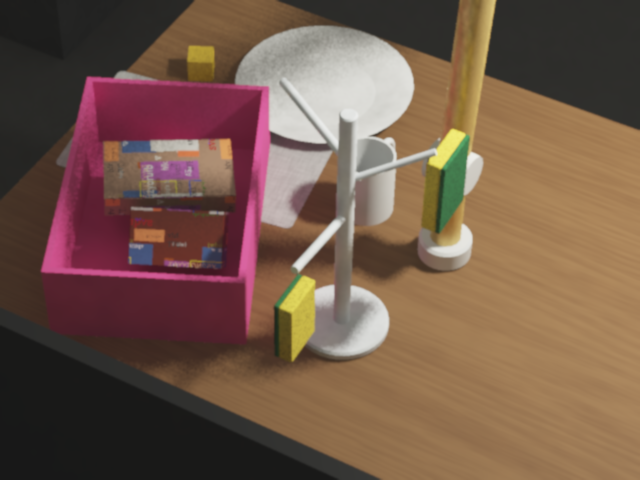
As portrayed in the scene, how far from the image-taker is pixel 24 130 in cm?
351.8

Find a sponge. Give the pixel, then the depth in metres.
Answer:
(445, 181), 2.099 metres

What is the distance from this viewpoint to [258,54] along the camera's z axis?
104.51 inches

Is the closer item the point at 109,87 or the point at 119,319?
the point at 119,319

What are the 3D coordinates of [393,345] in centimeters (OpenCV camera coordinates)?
(9.7, 13.9, 227.6)

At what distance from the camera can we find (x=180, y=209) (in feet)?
7.709

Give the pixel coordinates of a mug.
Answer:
(376, 187)

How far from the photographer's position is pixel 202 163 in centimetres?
238.9

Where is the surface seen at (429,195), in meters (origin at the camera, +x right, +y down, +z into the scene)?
(0.135, -0.055, 2.122)

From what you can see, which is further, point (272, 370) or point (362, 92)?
point (362, 92)

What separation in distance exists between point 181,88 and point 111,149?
0.139 metres

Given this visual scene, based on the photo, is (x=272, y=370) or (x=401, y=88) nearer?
(x=272, y=370)

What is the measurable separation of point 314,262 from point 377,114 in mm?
308

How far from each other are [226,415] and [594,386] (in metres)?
0.698

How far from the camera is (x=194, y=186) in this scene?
2352 mm

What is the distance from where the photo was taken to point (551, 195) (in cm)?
247.6

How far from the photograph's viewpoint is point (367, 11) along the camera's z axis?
3.801 m

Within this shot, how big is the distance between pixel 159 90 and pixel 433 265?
0.467 meters

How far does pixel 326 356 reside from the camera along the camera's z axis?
2.254m
